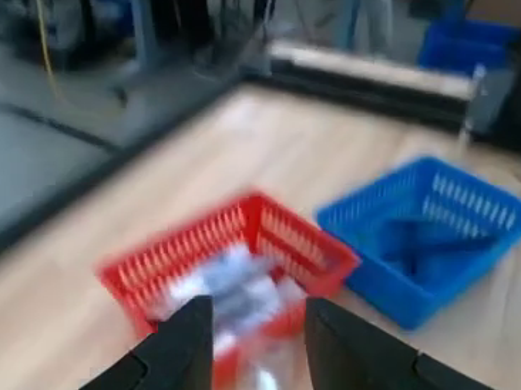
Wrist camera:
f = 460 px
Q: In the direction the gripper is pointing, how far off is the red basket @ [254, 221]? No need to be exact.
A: Something like 0.27 m.
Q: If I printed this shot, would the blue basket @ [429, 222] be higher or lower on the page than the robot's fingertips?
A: The blue basket @ [429, 222] is higher in the shot.
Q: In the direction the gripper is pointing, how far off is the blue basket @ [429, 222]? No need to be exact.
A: Something like 0.29 m.
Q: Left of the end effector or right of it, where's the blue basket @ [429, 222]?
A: Easy: right.
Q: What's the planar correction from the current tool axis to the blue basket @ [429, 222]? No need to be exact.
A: It's 0.18 m to the right and 0.07 m down.
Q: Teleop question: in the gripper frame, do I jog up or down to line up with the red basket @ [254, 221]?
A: To aim directly at the red basket @ [254, 221], the end effector must shift, in its own frame, down.
